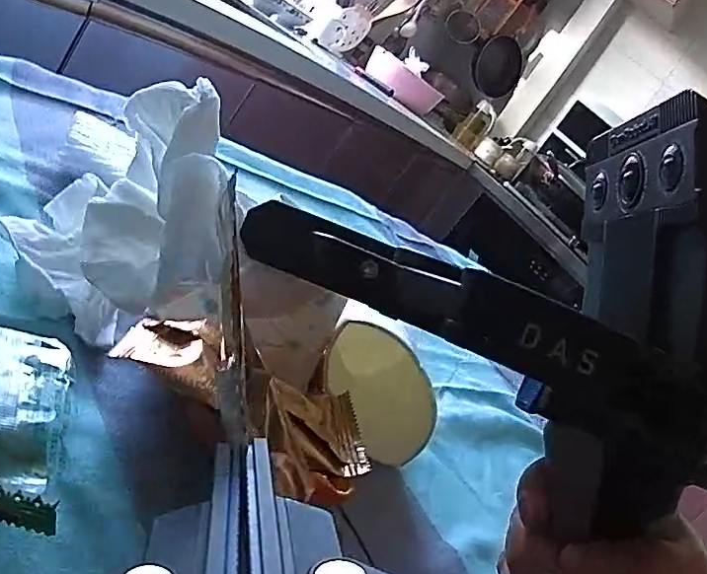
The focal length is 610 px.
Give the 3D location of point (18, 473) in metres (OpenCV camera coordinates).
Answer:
(-0.093, 0.053, 0.146)

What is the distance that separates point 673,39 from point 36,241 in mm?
2443

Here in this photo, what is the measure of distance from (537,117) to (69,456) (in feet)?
7.875

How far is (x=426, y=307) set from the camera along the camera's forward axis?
0.142m

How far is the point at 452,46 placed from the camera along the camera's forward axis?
2171mm

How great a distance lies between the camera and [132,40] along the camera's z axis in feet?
2.294

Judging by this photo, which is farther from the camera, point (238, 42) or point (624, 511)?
point (238, 42)

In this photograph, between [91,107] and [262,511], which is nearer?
[262,511]

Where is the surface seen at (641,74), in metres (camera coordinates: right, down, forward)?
(1.149, -0.810, 2.077)

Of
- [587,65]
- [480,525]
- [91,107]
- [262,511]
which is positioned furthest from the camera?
[587,65]

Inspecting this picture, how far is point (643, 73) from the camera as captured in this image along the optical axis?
2.070 metres

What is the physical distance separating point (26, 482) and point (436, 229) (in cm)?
181.7

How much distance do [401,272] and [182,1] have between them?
725 millimetres

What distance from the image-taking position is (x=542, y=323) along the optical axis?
0.433 feet

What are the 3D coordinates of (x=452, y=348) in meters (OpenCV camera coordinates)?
(0.084, 0.051, 0.506)

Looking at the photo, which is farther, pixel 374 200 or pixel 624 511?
pixel 374 200

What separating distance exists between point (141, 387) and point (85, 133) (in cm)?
16.8

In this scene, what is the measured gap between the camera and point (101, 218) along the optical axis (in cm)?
16.4

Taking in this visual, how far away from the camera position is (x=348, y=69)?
1493mm

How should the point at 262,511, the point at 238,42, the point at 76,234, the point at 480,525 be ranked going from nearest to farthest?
the point at 262,511 < the point at 76,234 < the point at 480,525 < the point at 238,42

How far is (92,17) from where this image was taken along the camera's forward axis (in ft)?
2.067

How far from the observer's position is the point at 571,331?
129mm

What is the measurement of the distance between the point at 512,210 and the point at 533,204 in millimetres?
165
